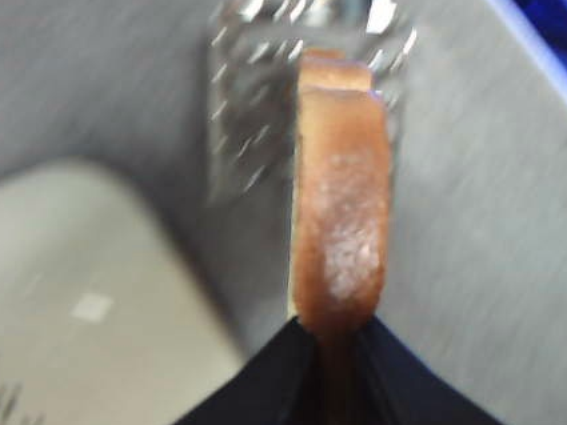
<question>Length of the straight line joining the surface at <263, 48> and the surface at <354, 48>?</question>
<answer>4.4 centimetres</answer>
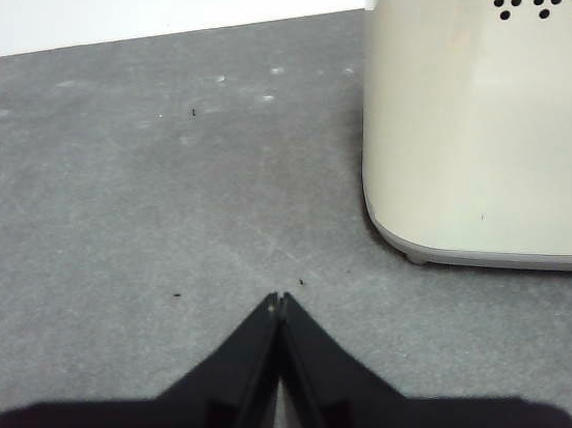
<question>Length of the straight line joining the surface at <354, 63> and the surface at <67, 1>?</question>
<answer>40.5 centimetres</answer>
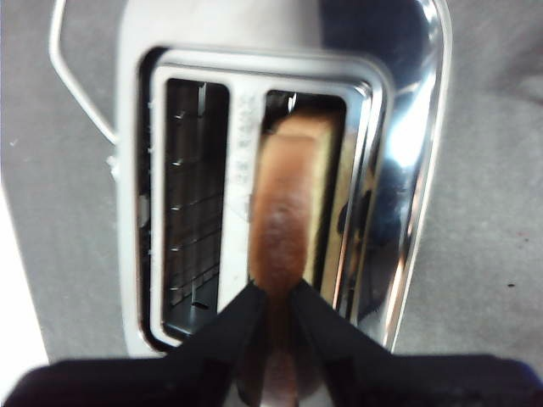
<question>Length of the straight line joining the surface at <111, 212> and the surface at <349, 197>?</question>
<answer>39.9 centimetres</answer>
